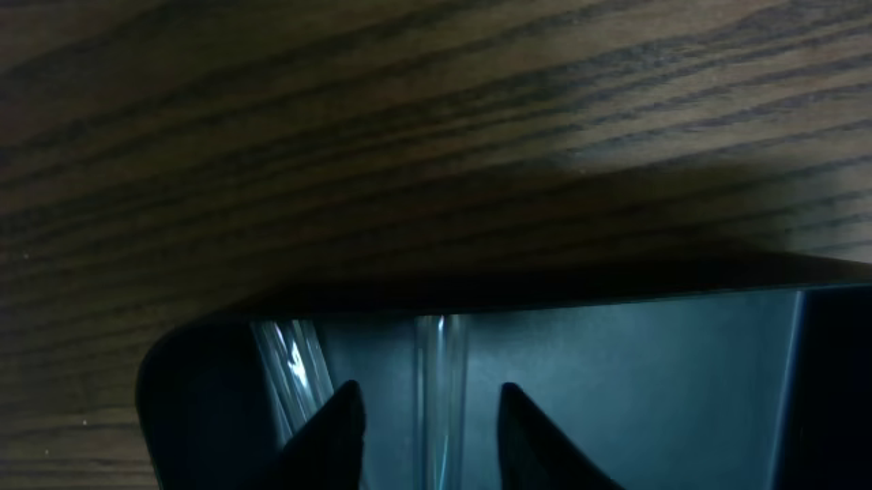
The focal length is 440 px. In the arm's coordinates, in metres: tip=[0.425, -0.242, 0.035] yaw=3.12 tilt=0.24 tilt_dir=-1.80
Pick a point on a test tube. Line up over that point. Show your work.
Test tube: pixel (439, 346)
Where the gripper would land: (429, 333)
Gap right in the picture ≈ 0.003 m
Gap up in the picture ≈ -0.004 m
Picture right, in the arm's axes = (cos(yaw), sin(yaw)) = (cos(3.12), sin(3.12)) = (-1.000, 0.022)
Picture up, in the arm's axes = (-sin(yaw), cos(yaw)) = (-0.022, -1.000)
Move = gap right * picture right + gap up * picture up = 0.003 * (-1.000, 0.022) + (-0.004) * (-0.022, -1.000) = (-0.003, 0.004) m
Goal = tip + move = (0.425, -0.242) + (-0.003, 0.004) = (0.422, -0.238) m
Distance to move = sqrt((-0.003)^2 + 0.004^2) = 0.005 m
Lined up before the move (within 0.02 m)? 0.005 < 0.02, so yes
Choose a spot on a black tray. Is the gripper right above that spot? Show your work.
Black tray: pixel (654, 368)
Where the gripper would land: (429, 333)
Gap right in the picture ≈ 0.070 m
Gap up in the picture ≈ -0.011 m
Picture right, in the arm's axes = (cos(yaw), sin(yaw)) = (cos(3.12), sin(3.12)) = (-1.000, 0.022)
Picture up, in the arm's axes = (-sin(yaw), cos(yaw)) = (-0.022, -1.000)
Move = gap right * picture right + gap up * picture up = 0.070 * (-1.000, 0.022) + (-0.011) * (-0.022, -1.000) = (-0.070, 0.013) m
Goal = tip + move = (0.425, -0.242) + (-0.070, 0.013) = (0.355, -0.229) m
Distance to move = sqrt((-0.070)^2 + 0.013^2) = 0.071 m
Lined up (within 0.02 m)? 0.071 >= 0.02, so no
